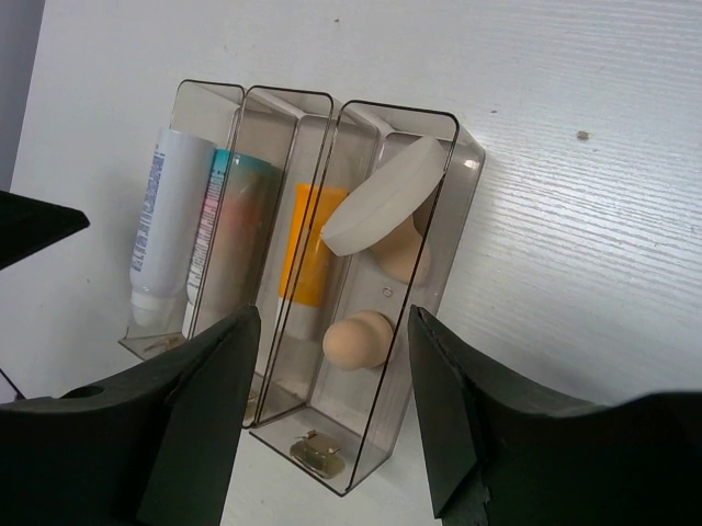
### Would the round cream puff located at (x=383, y=197) be farther from the viewpoint than point (x=54, y=218)?
no

### Give me the range from the camera to the gradient tube located at (x=221, y=230). No need to be exact.
about 316 mm

### camera to point (x=556, y=346) distance pls
No need to be exact.
about 251 mm

### What's the distance between the round cream puff located at (x=383, y=197) and the gradient tube located at (x=221, y=230)? No need to be exact.
about 148 mm

### Between point (x=274, y=321) and point (x=448, y=64), which is nearer the lens?
point (x=448, y=64)

### does point (x=217, y=354) sit closer to the lens than point (x=289, y=372) does
yes

### Please report the distance between the lens and point (x=505, y=21). No need to be exact.
about 269 mm

### Say how far point (x=217, y=354) is from point (x=448, y=64). No need to be exact.
about 262 mm

